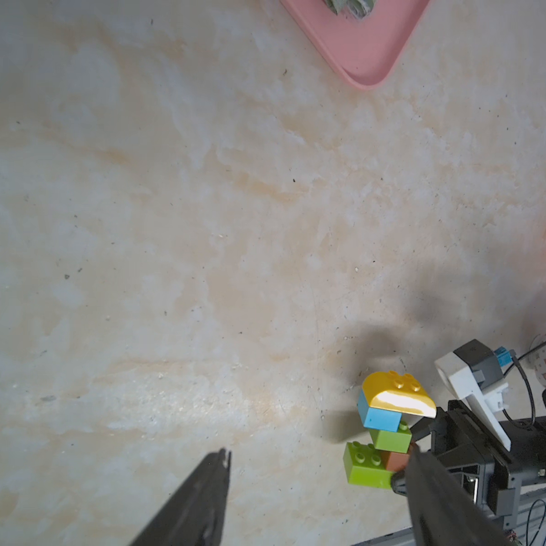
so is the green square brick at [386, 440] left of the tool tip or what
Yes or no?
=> no
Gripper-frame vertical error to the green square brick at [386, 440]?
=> 6.1 inches down
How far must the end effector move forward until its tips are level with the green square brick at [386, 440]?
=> 5.0 inches
